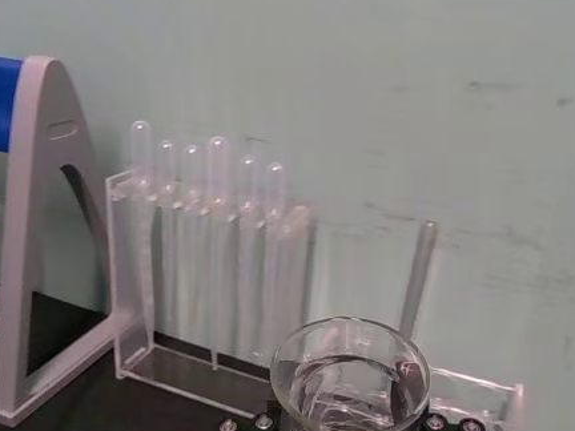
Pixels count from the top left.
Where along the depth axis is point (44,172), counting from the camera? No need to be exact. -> 40 centimetres
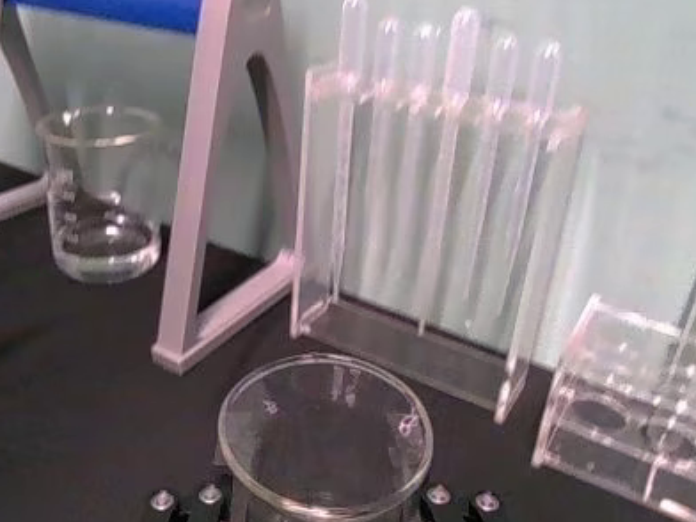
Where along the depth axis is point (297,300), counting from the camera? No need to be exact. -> 48 centimetres
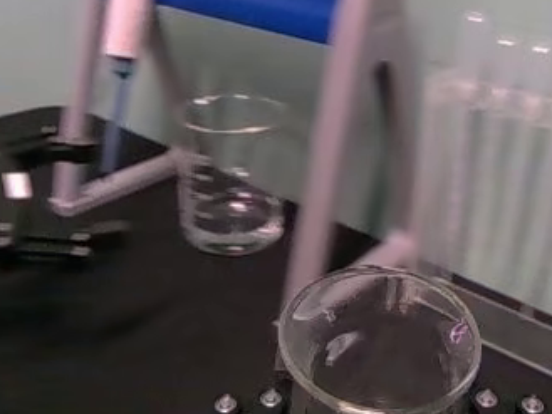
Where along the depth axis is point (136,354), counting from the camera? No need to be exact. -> 47 centimetres
